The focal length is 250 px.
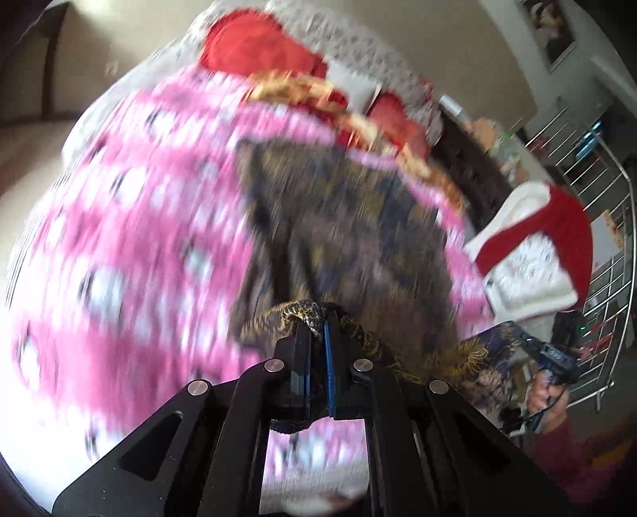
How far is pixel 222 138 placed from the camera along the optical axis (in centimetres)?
31.8

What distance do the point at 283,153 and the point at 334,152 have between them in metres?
0.103

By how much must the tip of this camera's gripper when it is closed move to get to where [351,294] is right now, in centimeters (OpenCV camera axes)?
(4.9, 1.1, 19.5)

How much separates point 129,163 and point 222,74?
1.706 ft

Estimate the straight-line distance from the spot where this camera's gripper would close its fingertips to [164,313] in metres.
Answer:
0.150

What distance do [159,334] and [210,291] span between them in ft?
0.229

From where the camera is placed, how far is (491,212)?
1.087 metres

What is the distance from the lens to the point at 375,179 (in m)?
0.446

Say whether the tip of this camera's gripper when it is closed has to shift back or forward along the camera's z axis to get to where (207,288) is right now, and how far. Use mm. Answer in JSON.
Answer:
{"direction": "forward", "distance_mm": 100}

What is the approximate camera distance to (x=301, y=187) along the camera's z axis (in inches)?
13.84

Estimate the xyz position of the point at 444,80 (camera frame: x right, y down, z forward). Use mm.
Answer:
(869, -1204, 1135)

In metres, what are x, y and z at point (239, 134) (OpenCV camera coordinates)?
(-0.118, -0.199, 0.336)

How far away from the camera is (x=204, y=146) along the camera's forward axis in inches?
11.84

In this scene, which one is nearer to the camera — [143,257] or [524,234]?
[143,257]

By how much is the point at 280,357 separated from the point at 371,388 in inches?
1.44

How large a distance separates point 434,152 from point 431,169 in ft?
2.637

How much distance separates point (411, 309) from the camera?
37.8 cm

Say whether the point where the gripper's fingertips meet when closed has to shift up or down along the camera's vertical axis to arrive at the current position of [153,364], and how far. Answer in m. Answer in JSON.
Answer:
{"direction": "down", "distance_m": 0.054}

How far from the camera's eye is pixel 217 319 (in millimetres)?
222

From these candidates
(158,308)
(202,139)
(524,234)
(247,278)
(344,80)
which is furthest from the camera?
(344,80)

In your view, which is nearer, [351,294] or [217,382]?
[217,382]

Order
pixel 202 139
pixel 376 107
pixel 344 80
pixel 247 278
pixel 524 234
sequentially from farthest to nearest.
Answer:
pixel 376 107
pixel 344 80
pixel 524 234
pixel 202 139
pixel 247 278

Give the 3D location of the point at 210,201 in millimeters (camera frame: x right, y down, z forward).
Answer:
(-127, -72, 273)

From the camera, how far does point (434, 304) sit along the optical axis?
42.1 cm

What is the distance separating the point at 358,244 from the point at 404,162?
416 mm

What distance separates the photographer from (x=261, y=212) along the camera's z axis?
1.005 feet

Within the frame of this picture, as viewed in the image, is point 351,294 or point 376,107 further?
point 376,107
